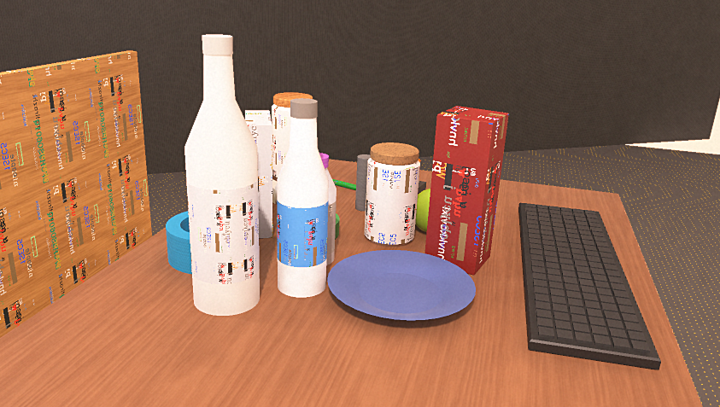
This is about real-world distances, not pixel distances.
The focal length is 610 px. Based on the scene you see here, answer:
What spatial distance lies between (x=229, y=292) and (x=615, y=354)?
1.357 feet

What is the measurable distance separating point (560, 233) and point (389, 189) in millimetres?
274

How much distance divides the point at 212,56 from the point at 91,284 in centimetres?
32.9

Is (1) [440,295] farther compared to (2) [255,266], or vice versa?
(1) [440,295]

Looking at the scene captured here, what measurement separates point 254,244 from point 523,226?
0.45 metres

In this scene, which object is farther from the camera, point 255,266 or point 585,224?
point 585,224

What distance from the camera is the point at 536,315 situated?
687mm

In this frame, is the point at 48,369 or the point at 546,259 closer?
the point at 48,369

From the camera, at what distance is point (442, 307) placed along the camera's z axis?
70.6cm

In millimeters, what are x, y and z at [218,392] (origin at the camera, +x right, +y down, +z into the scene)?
(-130, 174, 563)

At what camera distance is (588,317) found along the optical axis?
0.69m

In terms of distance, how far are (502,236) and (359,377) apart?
1.383 feet

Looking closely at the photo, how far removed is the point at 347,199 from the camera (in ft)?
3.47

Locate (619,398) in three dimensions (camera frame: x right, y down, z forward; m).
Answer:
(0.246, 0.185, 0.581)

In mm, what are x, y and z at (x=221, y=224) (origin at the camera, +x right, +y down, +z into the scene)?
(-146, 23, 648)

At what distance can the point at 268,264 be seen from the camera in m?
0.81

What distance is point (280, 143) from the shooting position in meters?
1.10

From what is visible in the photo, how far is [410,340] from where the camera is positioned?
65.7 centimetres

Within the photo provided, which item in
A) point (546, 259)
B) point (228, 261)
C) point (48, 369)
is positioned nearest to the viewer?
point (48, 369)

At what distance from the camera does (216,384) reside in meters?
0.57

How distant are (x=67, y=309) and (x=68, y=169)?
56.6cm

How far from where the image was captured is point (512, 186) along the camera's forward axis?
1164 millimetres

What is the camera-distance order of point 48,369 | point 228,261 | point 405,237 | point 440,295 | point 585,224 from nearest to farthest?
1. point 48,369
2. point 228,261
3. point 440,295
4. point 405,237
5. point 585,224
